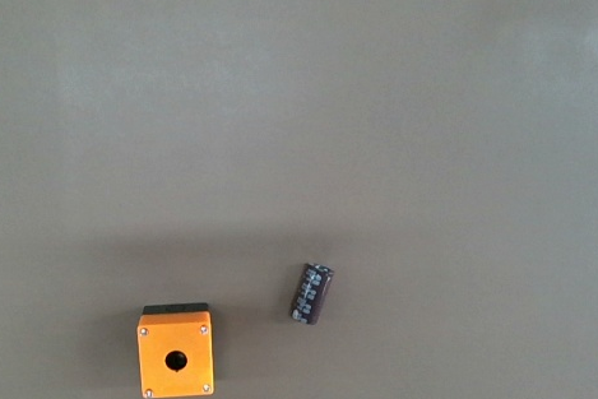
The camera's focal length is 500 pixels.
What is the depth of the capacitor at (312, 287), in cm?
53.4
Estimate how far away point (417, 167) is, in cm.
52.4
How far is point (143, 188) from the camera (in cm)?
51.0
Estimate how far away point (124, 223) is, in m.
0.517
